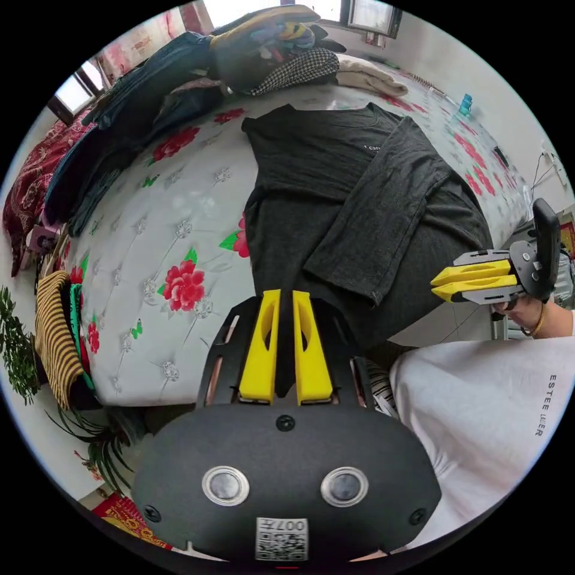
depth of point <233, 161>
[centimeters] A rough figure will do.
I'd estimate 26 centimeters.
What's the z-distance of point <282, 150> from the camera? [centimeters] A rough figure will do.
It's 25 centimeters away.
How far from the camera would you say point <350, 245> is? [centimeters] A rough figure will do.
23 centimeters or so.
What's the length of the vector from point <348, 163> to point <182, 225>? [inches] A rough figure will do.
Around 13 inches.
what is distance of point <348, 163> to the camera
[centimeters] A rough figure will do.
Point <348, 163> sits about 24 centimeters away.
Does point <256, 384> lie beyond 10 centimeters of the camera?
no
